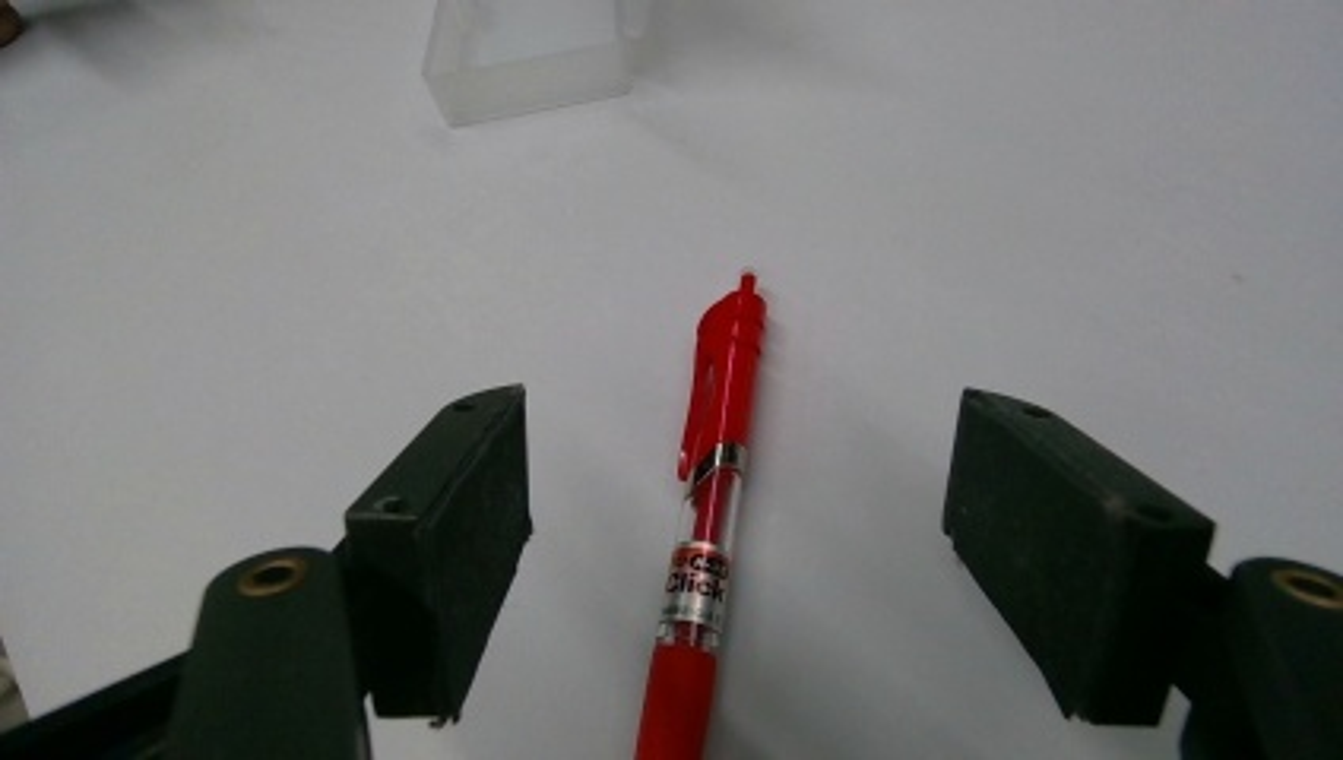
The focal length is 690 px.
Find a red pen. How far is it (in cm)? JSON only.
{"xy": [679, 698], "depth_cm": 12.0}
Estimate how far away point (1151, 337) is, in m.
0.158
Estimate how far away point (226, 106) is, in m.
0.285
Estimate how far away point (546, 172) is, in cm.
22.6
